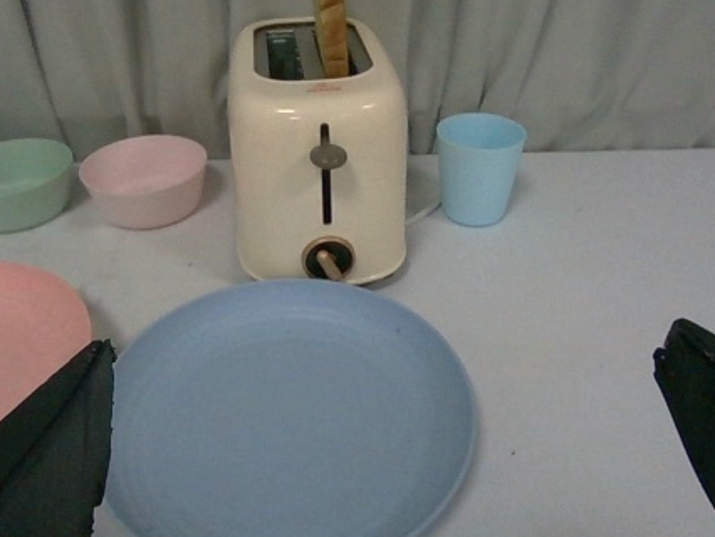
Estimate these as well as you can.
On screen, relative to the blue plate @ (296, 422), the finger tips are higher.
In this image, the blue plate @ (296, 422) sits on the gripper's left.
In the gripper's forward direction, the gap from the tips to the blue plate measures 0.209 metres.
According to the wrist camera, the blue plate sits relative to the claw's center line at 0.257 metres down.
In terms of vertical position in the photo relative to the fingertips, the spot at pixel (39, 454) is further down.
